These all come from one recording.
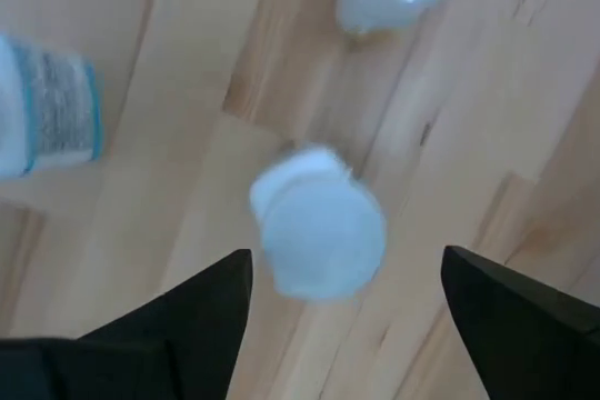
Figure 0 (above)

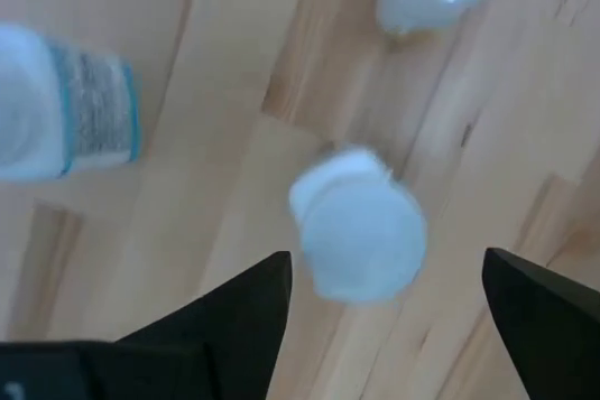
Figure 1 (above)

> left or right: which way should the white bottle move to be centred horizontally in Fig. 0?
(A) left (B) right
(B) right
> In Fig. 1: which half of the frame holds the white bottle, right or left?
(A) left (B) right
(A) left
